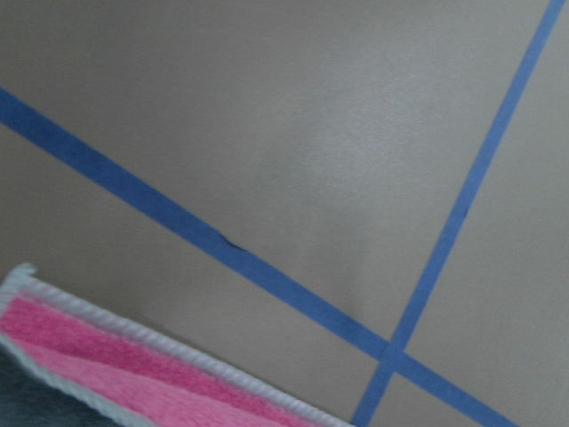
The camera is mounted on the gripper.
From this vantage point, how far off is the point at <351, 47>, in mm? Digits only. 196
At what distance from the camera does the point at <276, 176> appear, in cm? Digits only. 18.0
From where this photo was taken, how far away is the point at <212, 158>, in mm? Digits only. 170
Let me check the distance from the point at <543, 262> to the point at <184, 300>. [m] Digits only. 0.204
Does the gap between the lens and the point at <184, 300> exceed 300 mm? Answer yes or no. No
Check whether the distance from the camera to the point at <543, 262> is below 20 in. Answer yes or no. Yes
